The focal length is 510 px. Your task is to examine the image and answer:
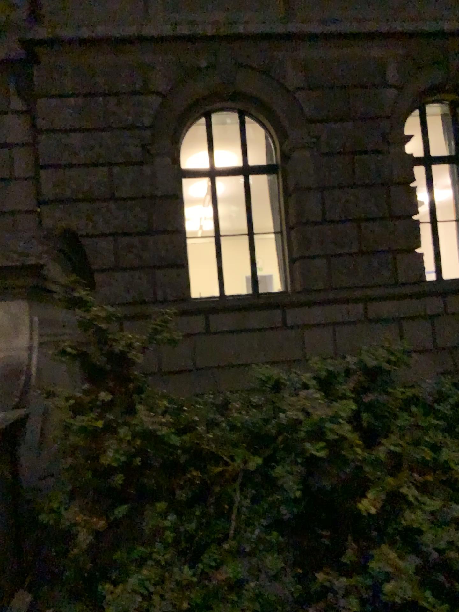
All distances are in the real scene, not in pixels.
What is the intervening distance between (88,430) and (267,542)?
705 mm

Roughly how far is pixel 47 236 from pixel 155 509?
7.34ft

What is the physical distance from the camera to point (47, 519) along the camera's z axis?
204cm

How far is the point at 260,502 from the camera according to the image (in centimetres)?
189

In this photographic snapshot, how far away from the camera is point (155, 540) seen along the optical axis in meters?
1.86

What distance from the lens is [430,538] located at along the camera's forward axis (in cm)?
122

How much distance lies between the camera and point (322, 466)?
1354mm

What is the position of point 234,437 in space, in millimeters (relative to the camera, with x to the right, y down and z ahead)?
(22, 518, 1916)

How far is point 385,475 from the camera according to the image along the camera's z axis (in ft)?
4.71

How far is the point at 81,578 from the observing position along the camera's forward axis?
2.42m

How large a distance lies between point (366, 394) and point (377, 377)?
0.11 meters

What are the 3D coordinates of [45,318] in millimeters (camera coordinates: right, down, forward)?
(-1338, 136, 3738)

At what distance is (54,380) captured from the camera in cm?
389

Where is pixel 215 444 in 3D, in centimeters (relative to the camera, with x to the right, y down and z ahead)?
(-5, 54, 191)

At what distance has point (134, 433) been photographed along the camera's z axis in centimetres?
176
